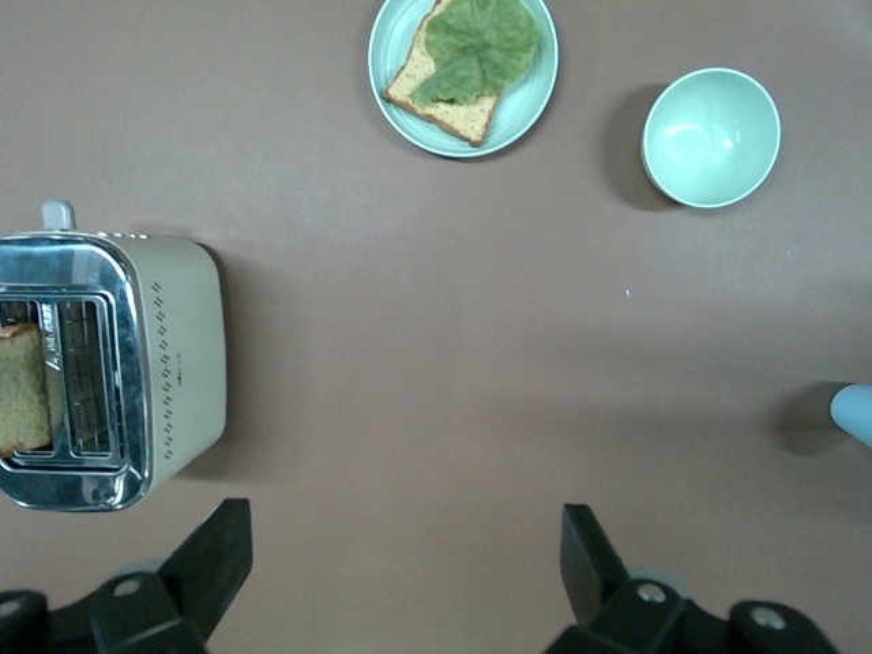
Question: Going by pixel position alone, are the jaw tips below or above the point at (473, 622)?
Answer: above

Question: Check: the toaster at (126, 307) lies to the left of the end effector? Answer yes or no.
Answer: yes

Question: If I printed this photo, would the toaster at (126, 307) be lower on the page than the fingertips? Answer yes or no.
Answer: no

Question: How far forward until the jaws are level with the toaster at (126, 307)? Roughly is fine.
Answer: 11 inches

